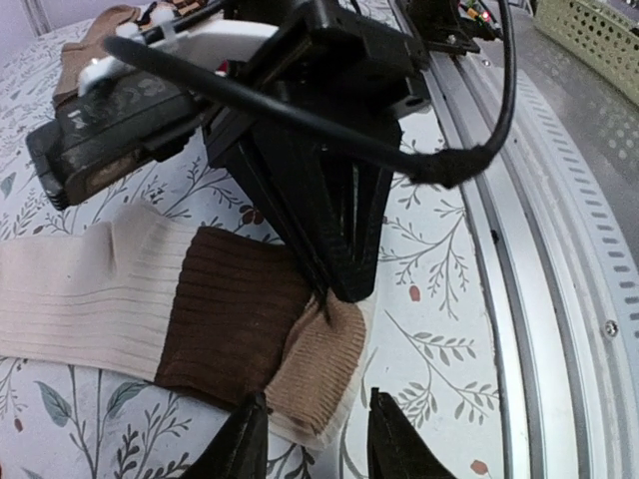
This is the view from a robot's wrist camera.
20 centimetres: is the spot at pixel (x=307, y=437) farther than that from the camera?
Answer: no
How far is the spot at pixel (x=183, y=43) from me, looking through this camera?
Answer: ~9.1 centimetres
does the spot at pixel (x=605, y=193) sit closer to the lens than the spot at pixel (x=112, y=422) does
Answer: no
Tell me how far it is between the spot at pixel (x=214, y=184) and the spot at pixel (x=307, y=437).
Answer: ~14.8 centimetres
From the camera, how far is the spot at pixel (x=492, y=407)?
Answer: ~12.4 centimetres
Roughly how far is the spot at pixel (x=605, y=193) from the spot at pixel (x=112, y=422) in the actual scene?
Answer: ~34.5 centimetres
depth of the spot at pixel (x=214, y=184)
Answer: ~19.8 centimetres
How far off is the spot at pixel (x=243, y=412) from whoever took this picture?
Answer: ~7.8 centimetres
